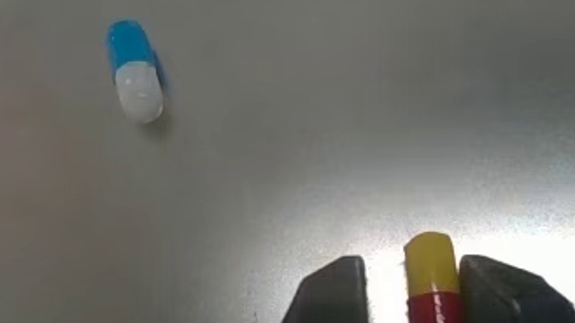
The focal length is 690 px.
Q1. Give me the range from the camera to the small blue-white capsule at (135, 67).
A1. The depth is 11.5cm.

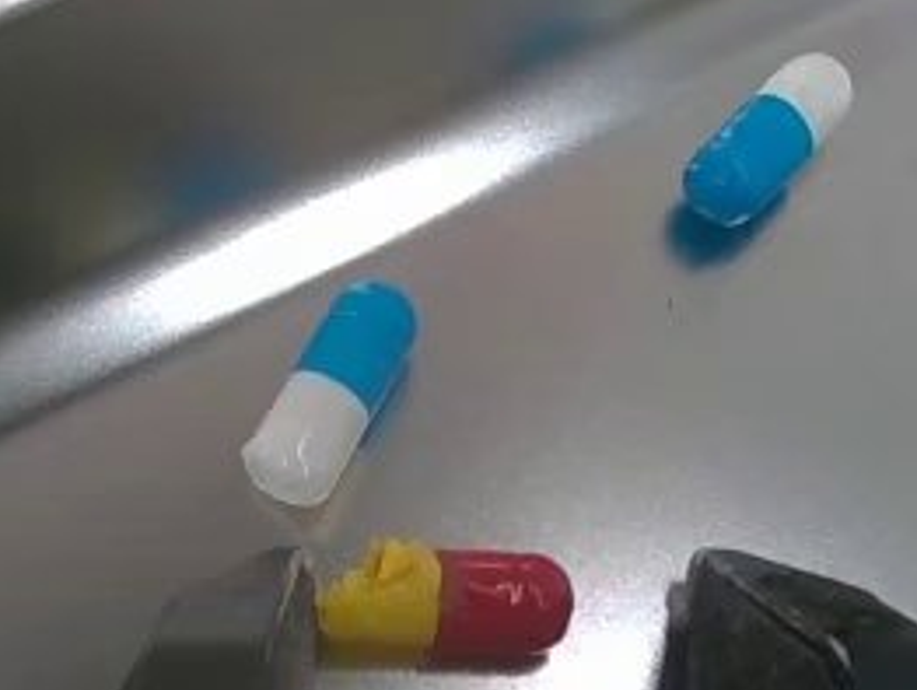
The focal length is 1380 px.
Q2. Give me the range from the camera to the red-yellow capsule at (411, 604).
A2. The depth is 10.4cm.

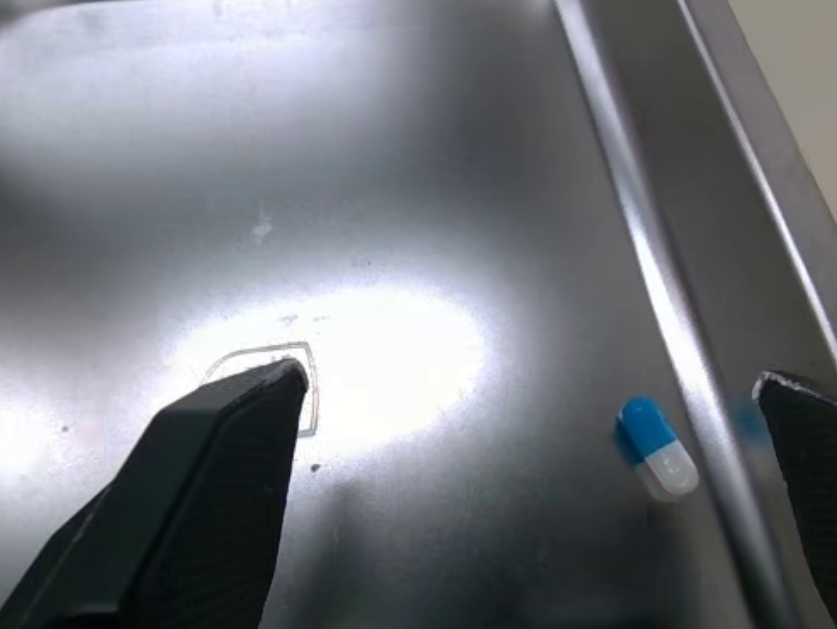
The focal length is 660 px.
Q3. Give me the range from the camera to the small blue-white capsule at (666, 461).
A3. The depth is 12.3cm.

